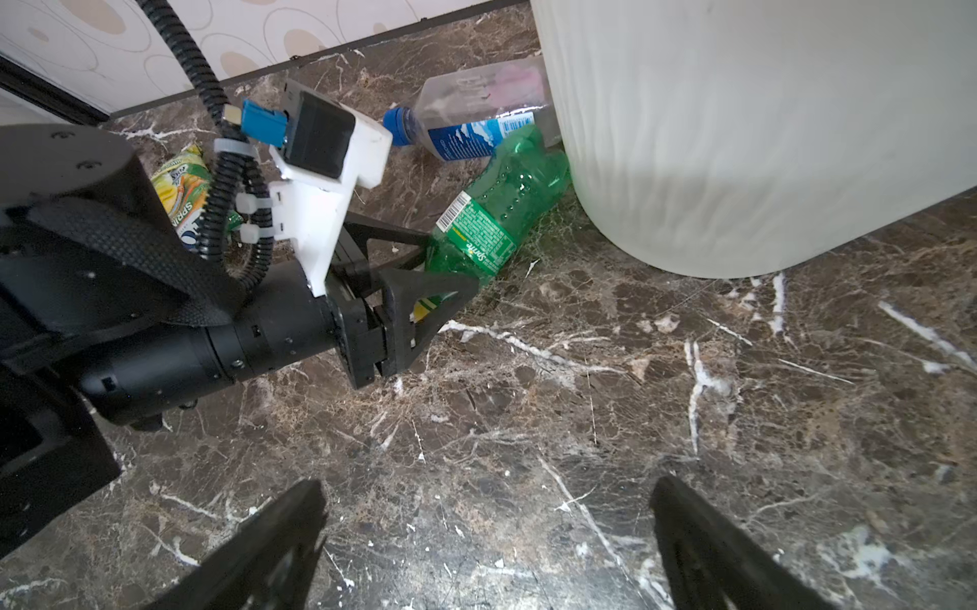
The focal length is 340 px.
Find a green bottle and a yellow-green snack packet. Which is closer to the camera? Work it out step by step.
Green bottle: pixel (490, 217), depth ≈ 24.8 cm
Yellow-green snack packet: pixel (181, 181), depth ≈ 40.6 cm
Compare the depths: 24.8 < 40.6
Closer: green bottle
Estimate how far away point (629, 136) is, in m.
0.138
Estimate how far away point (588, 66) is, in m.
0.125
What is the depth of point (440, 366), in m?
0.295
